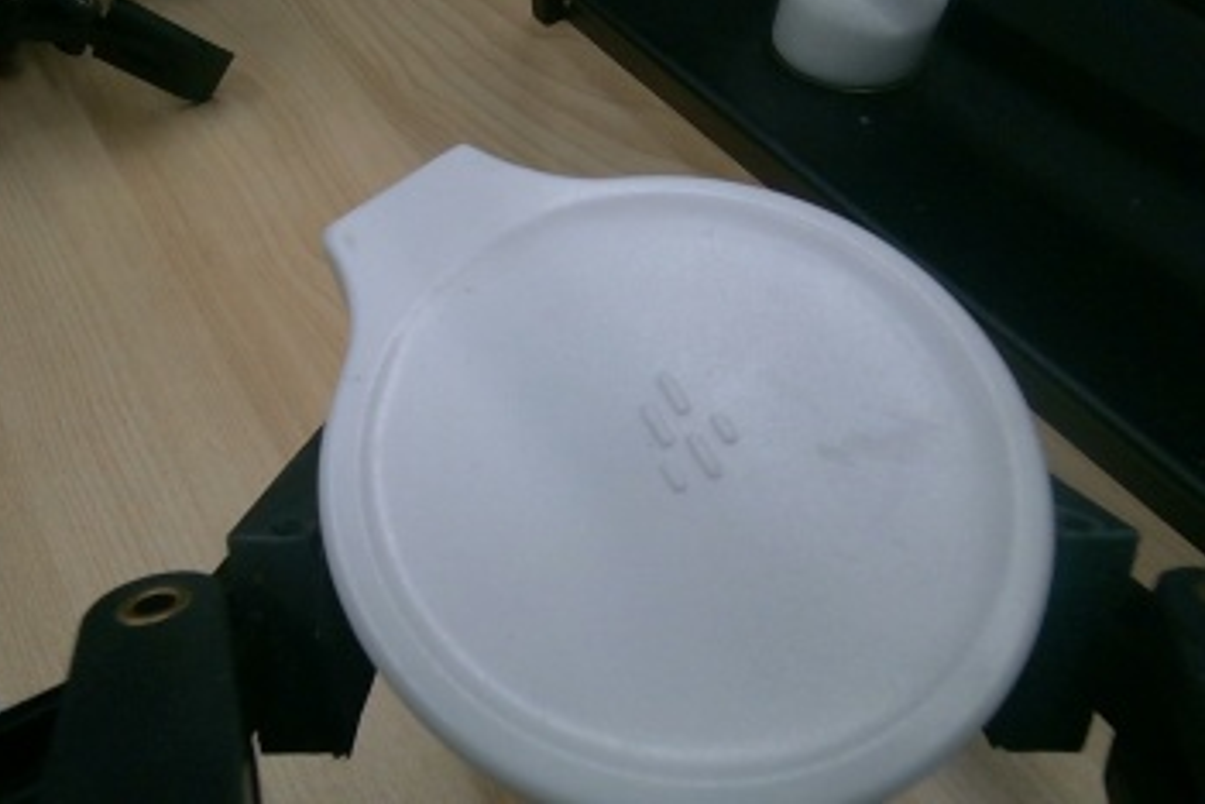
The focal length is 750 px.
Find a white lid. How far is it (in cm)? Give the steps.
Pixel: (684, 506)
Opposite edges: (324, 468), (1045, 489)
Apparent span = sqrt((1045 - 324)^2 + (489 - 468)^2) = 721 px
True span: about 5.4 cm
Distance from the camera = focal length * true span / apparent span = 750 * 5.4 / 721 = 5.6 cm
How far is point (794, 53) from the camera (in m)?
0.258
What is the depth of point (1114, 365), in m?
0.201
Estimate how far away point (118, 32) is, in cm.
25.0
